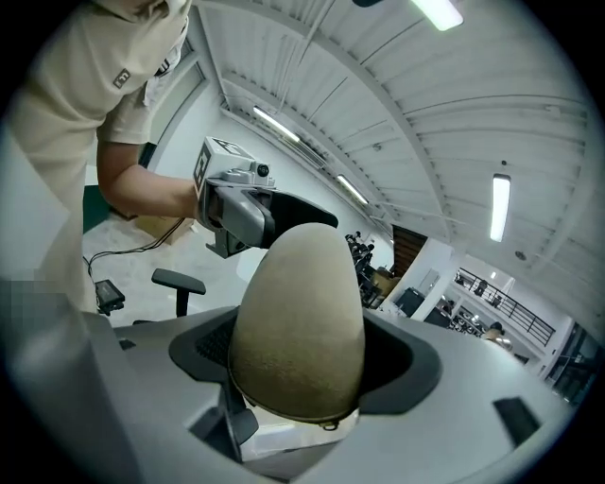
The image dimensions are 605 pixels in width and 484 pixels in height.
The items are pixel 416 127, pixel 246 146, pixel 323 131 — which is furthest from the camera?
pixel 246 146

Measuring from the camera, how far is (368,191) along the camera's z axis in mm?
3409

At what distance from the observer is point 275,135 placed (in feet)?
11.048

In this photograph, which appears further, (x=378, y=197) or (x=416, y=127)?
(x=378, y=197)

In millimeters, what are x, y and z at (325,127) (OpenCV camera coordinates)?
(449, -2159, 2311)

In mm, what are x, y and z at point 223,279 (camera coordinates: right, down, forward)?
(-764, 388, 1259)

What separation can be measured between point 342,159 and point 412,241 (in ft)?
10.435

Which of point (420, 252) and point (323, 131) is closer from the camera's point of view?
point (323, 131)

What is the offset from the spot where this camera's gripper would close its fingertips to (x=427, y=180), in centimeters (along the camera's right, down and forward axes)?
(185.4, -92.9, 150.5)

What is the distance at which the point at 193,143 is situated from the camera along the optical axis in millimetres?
2934

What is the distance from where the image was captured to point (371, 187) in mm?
3286

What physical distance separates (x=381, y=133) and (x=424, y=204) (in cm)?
184.4

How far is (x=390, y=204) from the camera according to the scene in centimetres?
308.8

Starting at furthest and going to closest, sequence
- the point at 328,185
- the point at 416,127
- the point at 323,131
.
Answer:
the point at 328,185 > the point at 323,131 > the point at 416,127

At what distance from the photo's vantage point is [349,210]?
193.23 inches

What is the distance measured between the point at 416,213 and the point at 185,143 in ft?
21.313

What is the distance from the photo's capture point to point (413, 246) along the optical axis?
3744 mm

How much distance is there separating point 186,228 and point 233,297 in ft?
4.951

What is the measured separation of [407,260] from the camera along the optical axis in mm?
4148

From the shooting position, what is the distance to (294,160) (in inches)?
153.92

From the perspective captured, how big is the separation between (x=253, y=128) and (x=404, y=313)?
19.292ft

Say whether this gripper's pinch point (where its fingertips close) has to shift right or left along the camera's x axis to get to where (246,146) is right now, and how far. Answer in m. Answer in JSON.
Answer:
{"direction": "left", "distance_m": 1.567}

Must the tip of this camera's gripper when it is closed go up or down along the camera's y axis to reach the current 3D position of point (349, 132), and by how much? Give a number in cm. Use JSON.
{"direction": "up", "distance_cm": 192.7}

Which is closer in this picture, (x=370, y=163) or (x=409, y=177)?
(x=409, y=177)

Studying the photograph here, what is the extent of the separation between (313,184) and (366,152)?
7.122 ft

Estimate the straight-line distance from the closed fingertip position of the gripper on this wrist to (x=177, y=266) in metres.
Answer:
1.948

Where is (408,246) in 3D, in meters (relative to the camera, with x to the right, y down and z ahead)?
(3.389, 0.216, 3.929)
